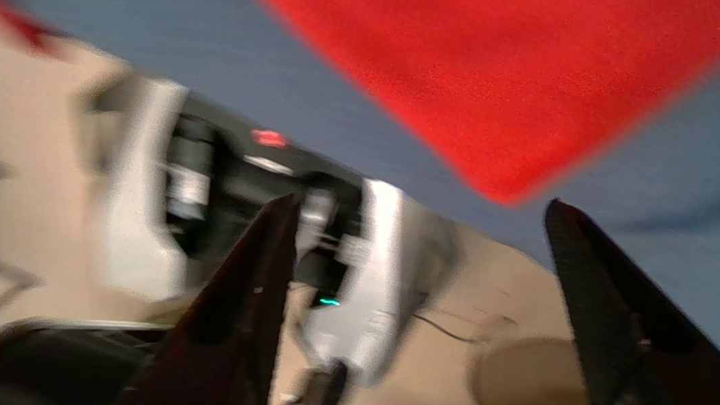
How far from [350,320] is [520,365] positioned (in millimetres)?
598

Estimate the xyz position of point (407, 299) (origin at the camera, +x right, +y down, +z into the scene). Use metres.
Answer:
(0.074, 0.152, 0.682)

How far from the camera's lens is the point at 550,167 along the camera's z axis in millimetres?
156

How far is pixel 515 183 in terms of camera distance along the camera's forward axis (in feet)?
0.54

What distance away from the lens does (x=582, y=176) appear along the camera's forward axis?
156mm

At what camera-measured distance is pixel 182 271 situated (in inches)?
30.68

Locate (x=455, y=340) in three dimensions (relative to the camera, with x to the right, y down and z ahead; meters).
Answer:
(0.245, 0.355, 1.103)

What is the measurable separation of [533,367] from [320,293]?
2.173 ft

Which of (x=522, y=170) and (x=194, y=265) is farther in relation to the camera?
(x=194, y=265)

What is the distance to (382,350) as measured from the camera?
73.5 centimetres

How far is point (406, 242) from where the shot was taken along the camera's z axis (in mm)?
617

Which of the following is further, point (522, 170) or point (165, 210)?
point (165, 210)

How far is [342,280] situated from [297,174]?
0.20 meters

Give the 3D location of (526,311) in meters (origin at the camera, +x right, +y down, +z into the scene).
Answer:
(0.394, 0.258, 1.008)

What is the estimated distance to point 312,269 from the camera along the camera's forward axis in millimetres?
733

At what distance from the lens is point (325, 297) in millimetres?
744

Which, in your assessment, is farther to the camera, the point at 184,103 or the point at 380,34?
the point at 184,103

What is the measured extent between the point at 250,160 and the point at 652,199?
56.9 cm

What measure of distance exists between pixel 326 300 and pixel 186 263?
252 millimetres

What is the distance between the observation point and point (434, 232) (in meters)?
0.62

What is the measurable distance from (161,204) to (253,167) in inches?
7.26
